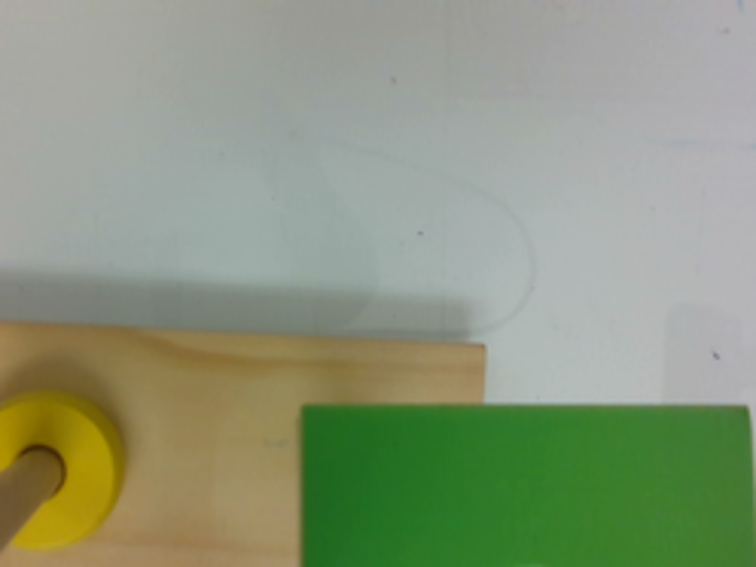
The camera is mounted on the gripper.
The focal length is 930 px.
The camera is 317 millimeters above the table.
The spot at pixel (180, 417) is 21 millimeters above the table.
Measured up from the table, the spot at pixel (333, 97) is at 0 millimeters.
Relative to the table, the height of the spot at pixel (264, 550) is 22 millimeters.
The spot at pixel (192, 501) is 21 millimeters above the table.
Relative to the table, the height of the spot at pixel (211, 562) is 21 millimeters.
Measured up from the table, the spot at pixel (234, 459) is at 21 millimeters.
